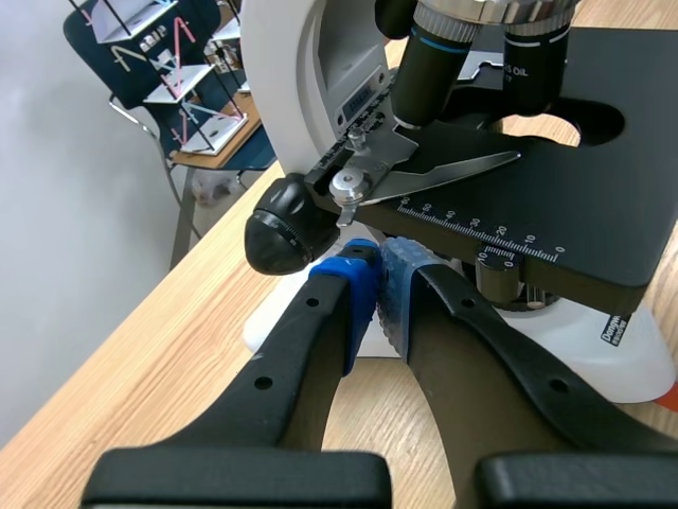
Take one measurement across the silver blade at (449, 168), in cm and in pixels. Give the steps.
Physical span ≈ 5.8 cm
Edges: (374, 189), (517, 151)
Span in the image = √((517 - 374)² + (189 - 151)²) = 148 px
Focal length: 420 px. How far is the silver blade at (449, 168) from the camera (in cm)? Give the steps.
Depth = focal length × physical span / span in the image = 420 × 5.8 / 148 = 16.5 cm
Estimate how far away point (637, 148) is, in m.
0.15
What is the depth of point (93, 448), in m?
0.36
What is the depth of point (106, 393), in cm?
39.3
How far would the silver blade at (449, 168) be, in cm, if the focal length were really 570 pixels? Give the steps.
Depth = focal length × physical span / span in the image = 570 × 5.8 / 148 = 22.3 cm
